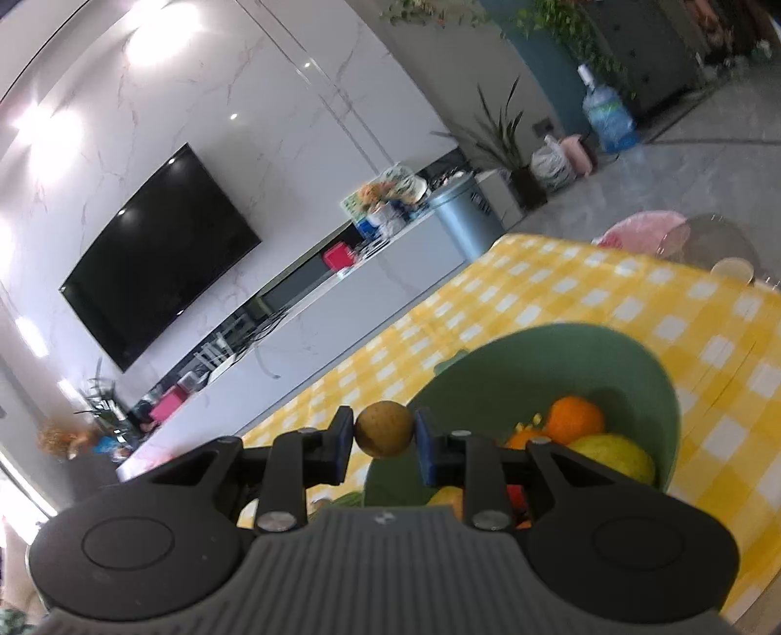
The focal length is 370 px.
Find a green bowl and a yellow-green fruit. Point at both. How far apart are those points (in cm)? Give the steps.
Green bowl: at (497, 387), depth ≈ 27.6 cm
Yellow-green fruit: at (386, 424), depth ≈ 12.8 cm
Offset in the image plane ≈ 8.8 cm
Depth offset = 27.6 − 12.8 = 14.8 cm
Straight-line distance = √(offset in the image plane² + depth offset²) = √(8.8² + 14.8²) = 17.2 cm
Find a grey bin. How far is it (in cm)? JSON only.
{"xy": [459, 203], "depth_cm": 150.6}
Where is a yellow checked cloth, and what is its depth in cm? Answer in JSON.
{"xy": [560, 276], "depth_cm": 41.2}
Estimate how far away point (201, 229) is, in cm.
169.1
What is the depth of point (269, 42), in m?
1.51
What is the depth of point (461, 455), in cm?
9.4
